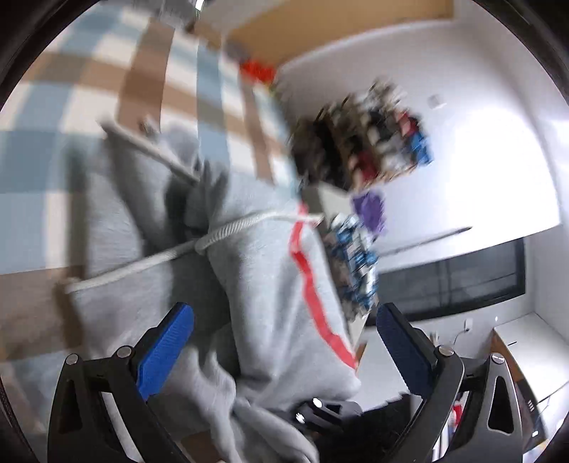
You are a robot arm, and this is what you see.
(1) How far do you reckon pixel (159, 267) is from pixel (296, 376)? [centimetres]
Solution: Roughly 14.8cm.
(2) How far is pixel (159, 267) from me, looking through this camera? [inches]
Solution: Maybe 6.4in.
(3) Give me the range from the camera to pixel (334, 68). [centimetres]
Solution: Around 139.4cm.
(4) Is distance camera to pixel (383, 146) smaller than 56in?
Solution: Yes.
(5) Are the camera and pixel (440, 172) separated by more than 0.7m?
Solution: Yes.
